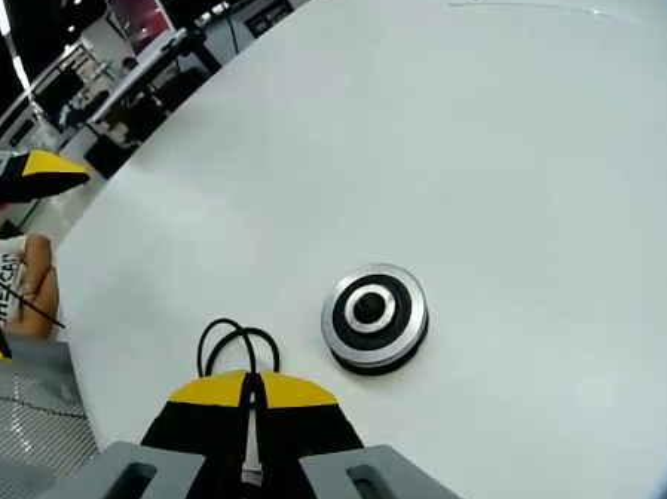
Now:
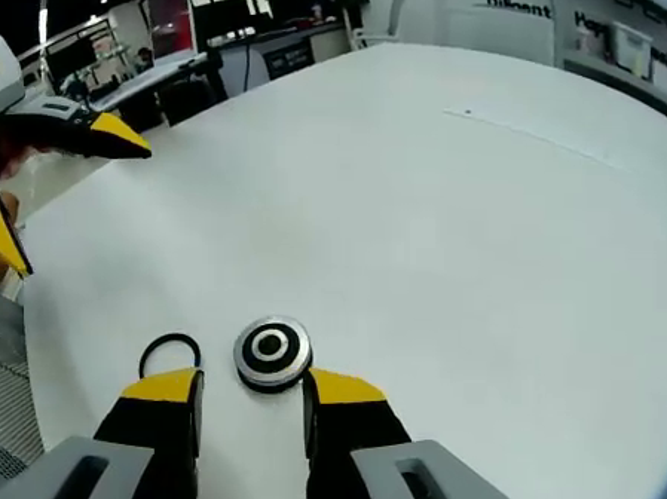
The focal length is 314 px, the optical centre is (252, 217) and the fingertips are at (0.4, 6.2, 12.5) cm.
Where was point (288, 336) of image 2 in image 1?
[393, 290]
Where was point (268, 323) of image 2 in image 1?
[358, 278]
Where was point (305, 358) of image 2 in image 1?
[421, 314]
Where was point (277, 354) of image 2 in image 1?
[383, 319]
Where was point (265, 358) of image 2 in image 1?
[367, 329]
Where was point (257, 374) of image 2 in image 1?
[361, 354]
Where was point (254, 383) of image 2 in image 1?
[359, 366]
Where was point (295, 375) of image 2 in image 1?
[414, 343]
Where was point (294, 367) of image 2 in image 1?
[411, 333]
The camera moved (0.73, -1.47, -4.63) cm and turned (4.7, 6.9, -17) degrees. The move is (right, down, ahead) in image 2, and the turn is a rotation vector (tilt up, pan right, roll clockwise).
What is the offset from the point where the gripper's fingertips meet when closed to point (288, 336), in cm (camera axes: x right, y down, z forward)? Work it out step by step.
Match in image 1: (393, 290)
Lens distortion: too large to triangulate
Depth ≈ 16.0 cm
Right of the camera ≈ 2.0 cm
Down from the camera ≈ 6.4 cm
From the fingertips = (right, down, depth) − fingertips = (2.0, 6.4, 16.0) − (0.4, 6.2, 12.5) = (1.6, 0.2, 3.5) cm
Is that point where the fingertips would close? no
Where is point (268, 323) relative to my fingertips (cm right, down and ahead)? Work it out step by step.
Match in image 1: (358, 278)
Lens distortion: too large to triangulate
Depth ≈ 17.1 cm
Right of the camera ≈ 0.9 cm
Down from the camera ≈ 6.0 cm
From the fingertips = (right, down, depth) − fingertips = (0.9, 6.0, 17.1) − (0.4, 6.2, 12.5) = (0.5, -0.2, 4.6) cm
Is that point where the fingertips would close? no
